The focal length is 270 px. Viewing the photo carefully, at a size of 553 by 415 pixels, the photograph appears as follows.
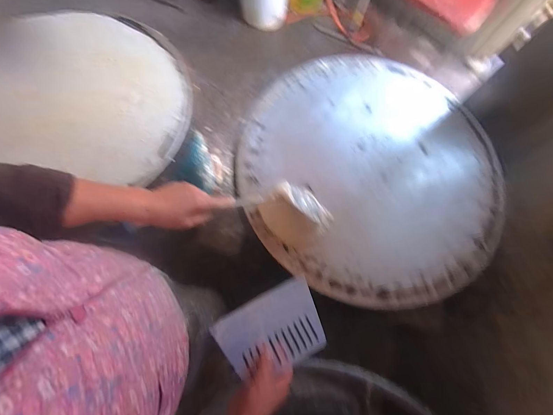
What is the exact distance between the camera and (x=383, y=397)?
498 mm

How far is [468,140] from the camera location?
66.8 centimetres

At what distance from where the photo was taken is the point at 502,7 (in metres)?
1.440

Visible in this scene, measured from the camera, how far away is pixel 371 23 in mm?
1694

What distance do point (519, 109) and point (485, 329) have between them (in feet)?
2.421

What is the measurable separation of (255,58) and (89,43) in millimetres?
1279

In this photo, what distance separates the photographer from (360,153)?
0.632 meters

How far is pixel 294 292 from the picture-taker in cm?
47.4

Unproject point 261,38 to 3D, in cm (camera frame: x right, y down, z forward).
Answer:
(-10.1, -112.9, 177.7)

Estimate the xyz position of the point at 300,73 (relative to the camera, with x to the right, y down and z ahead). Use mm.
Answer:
(63, -354, 706)

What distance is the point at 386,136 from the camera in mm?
648

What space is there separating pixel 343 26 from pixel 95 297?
6.805 feet

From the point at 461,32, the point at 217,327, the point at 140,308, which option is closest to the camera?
the point at 140,308

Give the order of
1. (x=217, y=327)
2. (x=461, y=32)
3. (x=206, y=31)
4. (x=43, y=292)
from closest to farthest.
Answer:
(x=43, y=292) → (x=217, y=327) → (x=461, y=32) → (x=206, y=31)

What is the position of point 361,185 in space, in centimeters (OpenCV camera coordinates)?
(19.4, -5.0, 60.6)

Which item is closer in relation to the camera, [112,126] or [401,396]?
[401,396]

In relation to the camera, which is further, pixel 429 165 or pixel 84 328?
pixel 429 165

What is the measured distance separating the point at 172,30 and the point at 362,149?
1.835m

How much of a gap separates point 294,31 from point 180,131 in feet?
5.048

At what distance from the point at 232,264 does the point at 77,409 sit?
109.3 centimetres

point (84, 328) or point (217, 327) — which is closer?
point (84, 328)

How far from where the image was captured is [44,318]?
19.8 centimetres

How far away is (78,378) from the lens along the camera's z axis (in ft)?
0.625
